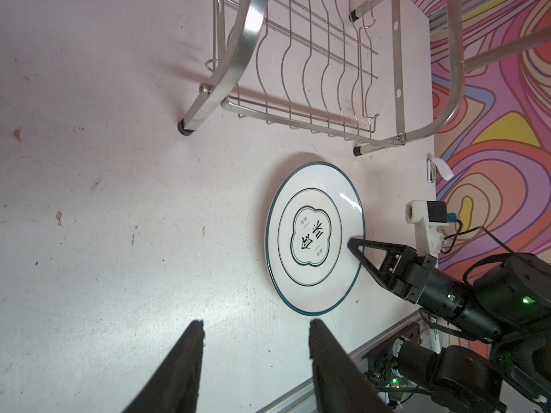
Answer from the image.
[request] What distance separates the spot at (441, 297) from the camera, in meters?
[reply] around 0.335m
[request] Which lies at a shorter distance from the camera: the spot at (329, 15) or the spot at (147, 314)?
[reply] the spot at (147, 314)
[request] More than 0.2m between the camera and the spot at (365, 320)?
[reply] yes
